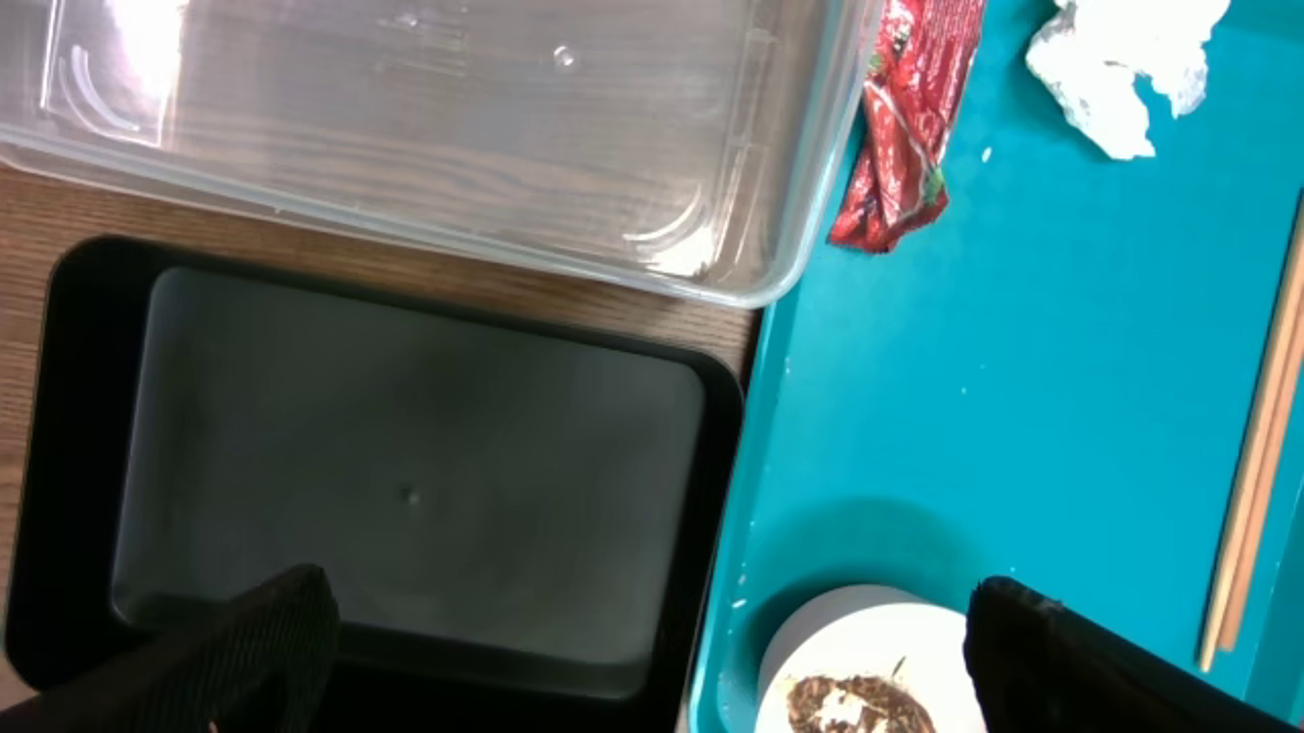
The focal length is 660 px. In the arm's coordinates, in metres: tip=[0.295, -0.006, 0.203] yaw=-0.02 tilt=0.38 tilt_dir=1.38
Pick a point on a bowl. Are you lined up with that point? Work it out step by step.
Bowl: pixel (818, 642)
Spot straight below the gripper: (619, 405)
Error right in the image ≈ 0.086 m
Error up in the image ≈ -0.099 m
Image right, in the arm's axes = (cos(yaw), sin(yaw)) = (cos(-0.02), sin(-0.02)) = (1.000, -0.020)
Image up, in the arm's axes = (-sin(yaw), cos(yaw)) = (0.020, 1.000)
Move = error right * image right + error up * image up = 0.086 * (1.000, -0.020) + (-0.099) * (0.020, 1.000) = (0.084, -0.101) m
New position = tip + move = (0.295, -0.006) + (0.084, -0.101) = (0.379, -0.107) m
Distance to move = sqrt(0.084^2 + (-0.101)^2) = 0.131 m
Lined up (within 0.02 m)? 0.131 >= 0.02, so no
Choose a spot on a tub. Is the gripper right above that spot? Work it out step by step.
Tub: pixel (451, 141)
Spot straight below the gripper: (619, 405)
Error right in the image ≈ -0.074 m
Error up in the image ≈ 0.117 m
Image right, in the arm's axes = (cos(yaw), sin(yaw)) = (cos(-0.02), sin(-0.02)) = (1.000, -0.020)
Image up, in the arm's axes = (-sin(yaw), cos(yaw)) = (0.020, 1.000)
Move = error right * image right + error up * image up = -0.074 * (1.000, -0.020) + 0.117 * (0.020, 1.000) = (-0.072, 0.118) m
New position = tip + move = (0.295, -0.006) + (-0.072, 0.118) = (0.223, 0.112) m
Distance to move = sqrt((-0.072)^2 + 0.118^2) = 0.138 m
Lined up (within 0.02 m)? 0.138 >= 0.02, so no
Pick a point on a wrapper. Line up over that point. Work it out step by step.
Wrapper: pixel (895, 123)
Spot straight below the gripper: (619, 405)
Error right in the image ≈ 0.115 m
Error up in the image ≈ 0.124 m
Image right, in the arm's axes = (cos(yaw), sin(yaw)) = (cos(-0.02), sin(-0.02)) = (1.000, -0.020)
Image up, in the arm's axes = (-sin(yaw), cos(yaw)) = (0.020, 1.000)
Move = error right * image right + error up * image up = 0.115 * (1.000, -0.020) + 0.124 * (0.020, 1.000) = (0.117, 0.122) m
New position = tip + move = (0.295, -0.006) + (0.117, 0.122) = (0.412, 0.116) m
Distance to move = sqrt(0.117^2 + 0.122^2) = 0.169 m
Already lined up (within 0.02 m)? 0.169 >= 0.02, so no
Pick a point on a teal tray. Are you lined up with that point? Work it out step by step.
Teal tray: pixel (1019, 367)
Spot straight below the gripper: (619, 405)
Error right in the image ≈ 0.189 m
Error up in the image ≈ 0.020 m
Image right, in the arm's axes = (cos(yaw), sin(yaw)) = (cos(-0.02), sin(-0.02)) = (1.000, -0.020)
Image up, in the arm's axes = (-sin(yaw), cos(yaw)) = (0.020, 1.000)
Move = error right * image right + error up * image up = 0.189 * (1.000, -0.020) + 0.020 * (0.020, 1.000) = (0.189, 0.016) m
New position = tip + move = (0.295, -0.006) + (0.189, 0.016) = (0.484, 0.010) m
Distance to move = sqrt(0.189^2 + 0.016^2) = 0.190 m
Lined up (within 0.02 m)? 0.190 >= 0.02, so no
